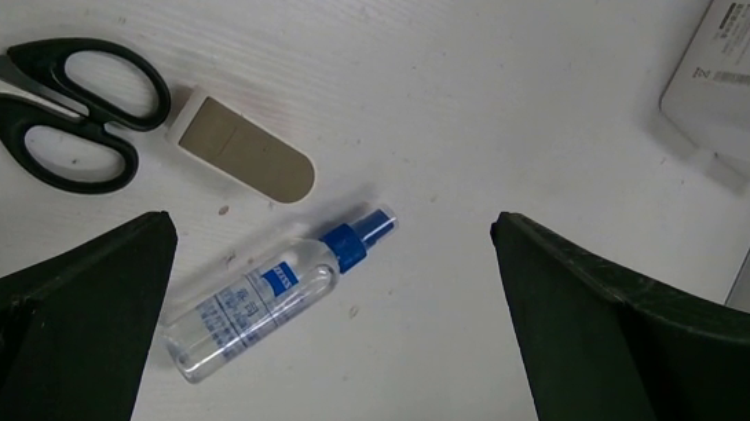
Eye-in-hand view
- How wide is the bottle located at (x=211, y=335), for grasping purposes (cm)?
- 3.1 centimetres
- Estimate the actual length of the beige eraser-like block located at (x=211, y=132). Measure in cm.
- 6.4 centimetres
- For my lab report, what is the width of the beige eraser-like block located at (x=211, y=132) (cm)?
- 2.4 centimetres
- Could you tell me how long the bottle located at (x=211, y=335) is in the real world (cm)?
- 12.9 centimetres
